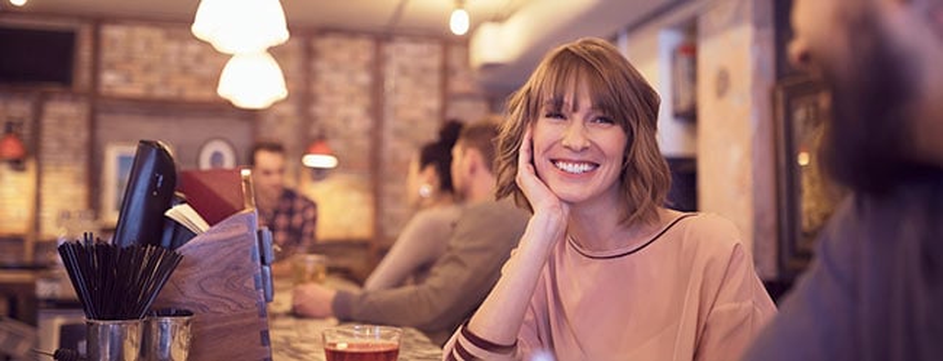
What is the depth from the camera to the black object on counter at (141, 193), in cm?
161.4
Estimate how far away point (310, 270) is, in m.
3.076
